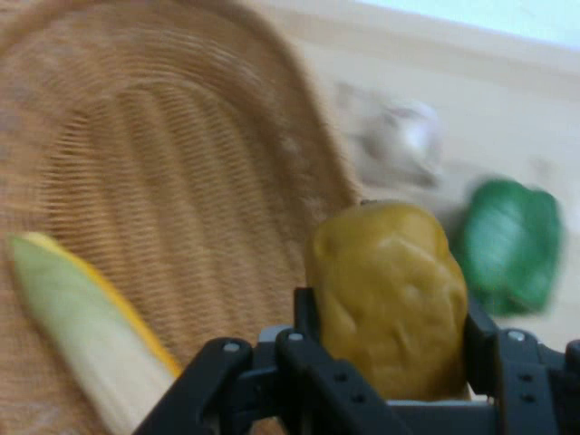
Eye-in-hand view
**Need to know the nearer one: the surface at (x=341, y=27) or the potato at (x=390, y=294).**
the potato at (x=390, y=294)

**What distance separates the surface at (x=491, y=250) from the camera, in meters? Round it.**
0.32m

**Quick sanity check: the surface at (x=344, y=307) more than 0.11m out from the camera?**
yes

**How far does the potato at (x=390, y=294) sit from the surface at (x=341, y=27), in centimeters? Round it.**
32cm

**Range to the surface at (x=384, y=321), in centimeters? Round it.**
15cm

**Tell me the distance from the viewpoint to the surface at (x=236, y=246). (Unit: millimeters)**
359mm

